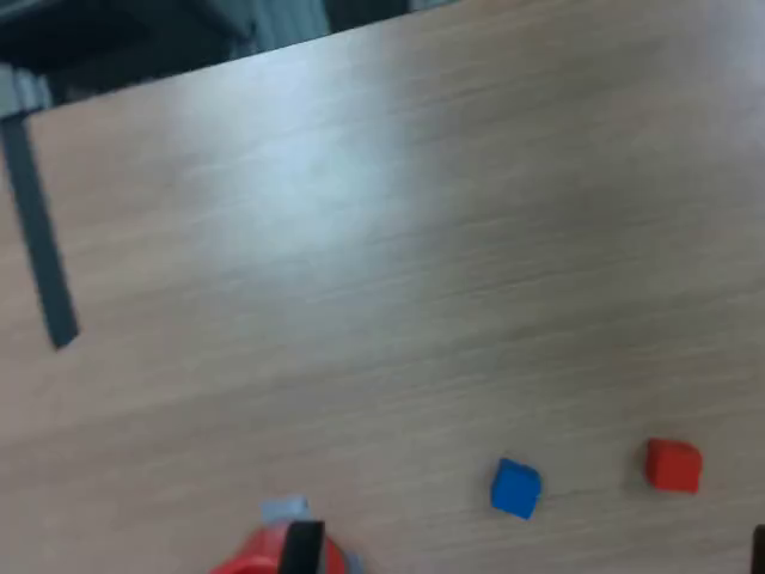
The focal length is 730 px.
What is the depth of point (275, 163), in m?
0.49
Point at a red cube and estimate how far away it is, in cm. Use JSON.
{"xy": [673, 463], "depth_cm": 44.8}
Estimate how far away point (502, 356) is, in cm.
48.0
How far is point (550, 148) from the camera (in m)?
0.47
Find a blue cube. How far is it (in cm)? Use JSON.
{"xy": [516, 487], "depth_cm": 45.8}
